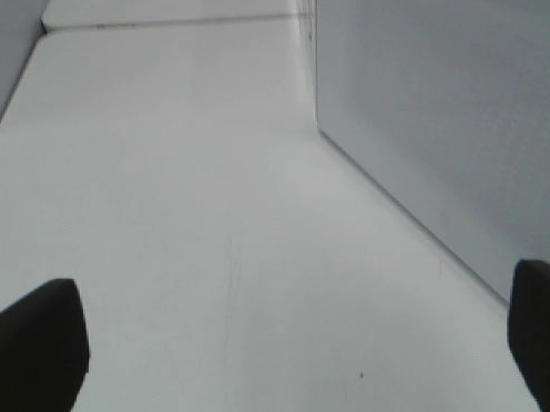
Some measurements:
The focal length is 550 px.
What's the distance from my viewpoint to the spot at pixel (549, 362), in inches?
The camera is 4.2 in from the spot at pixel (549, 362).
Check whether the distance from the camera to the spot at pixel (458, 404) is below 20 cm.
No
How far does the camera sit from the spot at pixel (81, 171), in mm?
The depth is 557 mm.
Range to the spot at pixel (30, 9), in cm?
71.9 cm or so.
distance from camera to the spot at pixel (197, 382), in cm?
40.2 cm from the camera.
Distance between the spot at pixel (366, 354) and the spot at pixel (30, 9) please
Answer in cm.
My estimate is 61.6 cm.
